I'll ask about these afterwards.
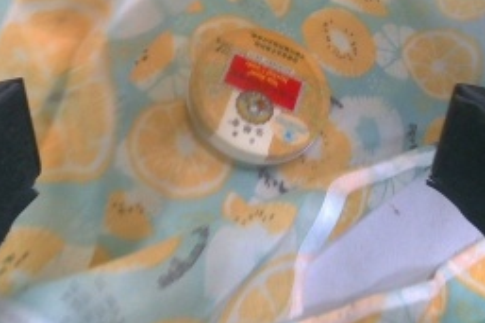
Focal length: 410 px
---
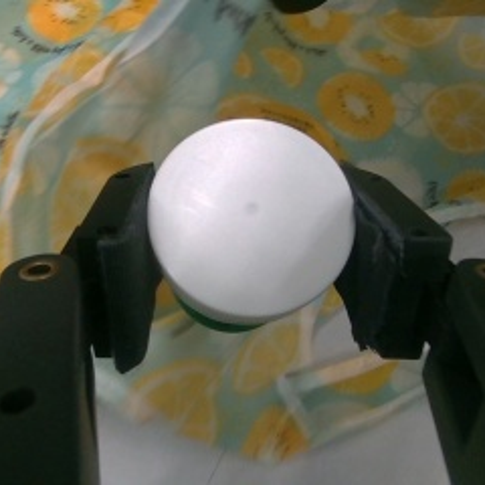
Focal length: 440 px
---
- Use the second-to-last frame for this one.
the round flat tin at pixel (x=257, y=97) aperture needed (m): 0.070
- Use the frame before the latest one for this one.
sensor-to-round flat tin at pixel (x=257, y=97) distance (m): 0.196
